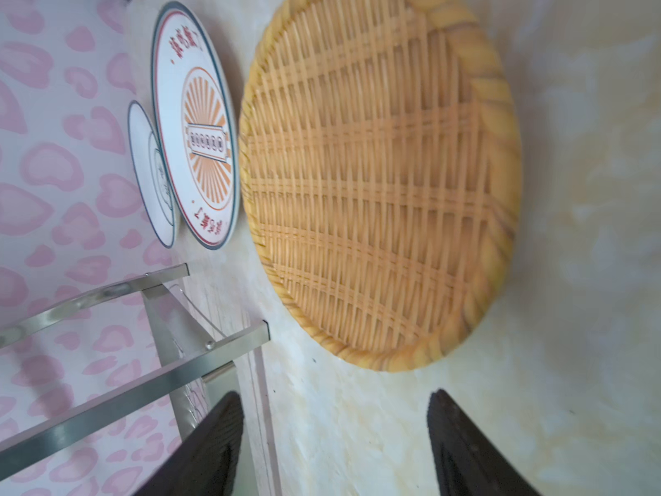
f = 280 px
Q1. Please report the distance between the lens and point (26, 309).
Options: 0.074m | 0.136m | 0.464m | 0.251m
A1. 0.464m

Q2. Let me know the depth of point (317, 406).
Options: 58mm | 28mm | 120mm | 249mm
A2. 249mm

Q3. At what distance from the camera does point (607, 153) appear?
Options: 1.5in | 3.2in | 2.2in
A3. 3.2in

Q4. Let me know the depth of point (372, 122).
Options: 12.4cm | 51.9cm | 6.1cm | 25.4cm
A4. 12.4cm

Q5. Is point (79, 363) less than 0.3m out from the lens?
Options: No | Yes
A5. No

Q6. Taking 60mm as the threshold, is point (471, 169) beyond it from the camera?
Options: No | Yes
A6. Yes

